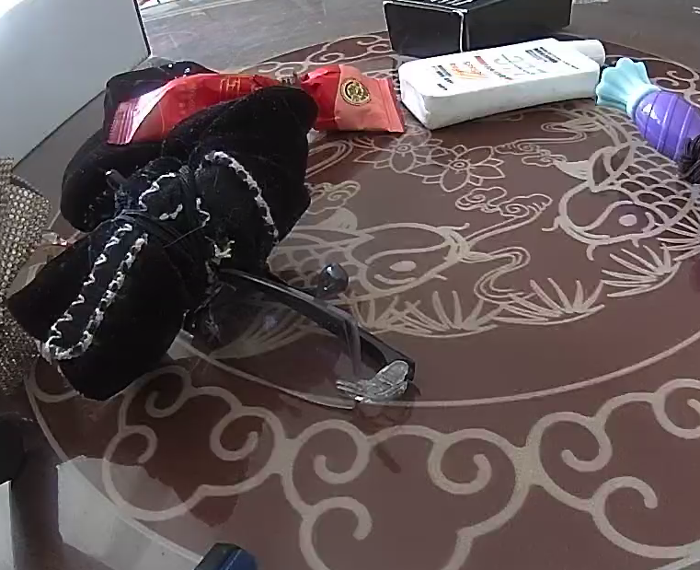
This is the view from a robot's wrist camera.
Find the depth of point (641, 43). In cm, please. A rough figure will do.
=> Looks like 29 centimeters.
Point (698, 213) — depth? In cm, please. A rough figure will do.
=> Roughly 17 centimeters.
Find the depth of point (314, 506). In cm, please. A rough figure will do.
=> About 12 centimeters.
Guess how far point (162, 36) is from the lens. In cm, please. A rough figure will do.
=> It's 47 centimeters away.
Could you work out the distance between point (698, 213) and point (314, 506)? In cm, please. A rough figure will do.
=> Around 16 centimeters.
